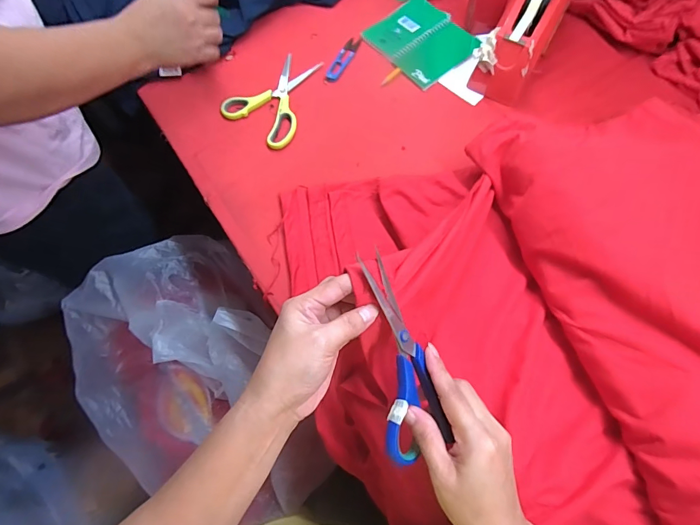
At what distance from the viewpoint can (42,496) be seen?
2.916 ft

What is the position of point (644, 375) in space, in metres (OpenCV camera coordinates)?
(0.279, 0.107, 0.369)

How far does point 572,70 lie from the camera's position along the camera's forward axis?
62.3 cm

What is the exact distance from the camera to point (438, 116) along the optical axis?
0.58m

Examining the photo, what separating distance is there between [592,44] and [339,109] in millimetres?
423

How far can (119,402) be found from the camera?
74.0 cm

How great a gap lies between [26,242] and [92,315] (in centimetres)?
16.0

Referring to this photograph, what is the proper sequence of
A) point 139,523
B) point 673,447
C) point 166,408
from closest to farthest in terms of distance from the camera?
point 139,523 < point 673,447 < point 166,408

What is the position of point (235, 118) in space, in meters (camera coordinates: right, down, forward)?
(-0.173, -0.218, 0.589)

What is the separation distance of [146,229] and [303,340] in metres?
0.61

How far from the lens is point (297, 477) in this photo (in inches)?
23.23

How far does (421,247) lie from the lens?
14.57 inches

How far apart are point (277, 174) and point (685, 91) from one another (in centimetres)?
61.8

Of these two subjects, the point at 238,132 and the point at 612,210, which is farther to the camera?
the point at 238,132

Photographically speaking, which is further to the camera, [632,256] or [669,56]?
[669,56]

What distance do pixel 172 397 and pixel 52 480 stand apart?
0.53 meters

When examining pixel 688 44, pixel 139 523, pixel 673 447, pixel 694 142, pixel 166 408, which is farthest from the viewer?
pixel 166 408

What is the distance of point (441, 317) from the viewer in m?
0.44

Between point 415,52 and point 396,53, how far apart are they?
30 mm

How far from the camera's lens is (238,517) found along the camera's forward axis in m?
0.29

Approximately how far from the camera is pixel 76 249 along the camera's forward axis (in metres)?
0.69

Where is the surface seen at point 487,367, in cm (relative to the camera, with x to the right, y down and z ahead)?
(14.8, 11.4, 42.1)

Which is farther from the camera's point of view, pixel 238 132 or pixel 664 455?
pixel 238 132
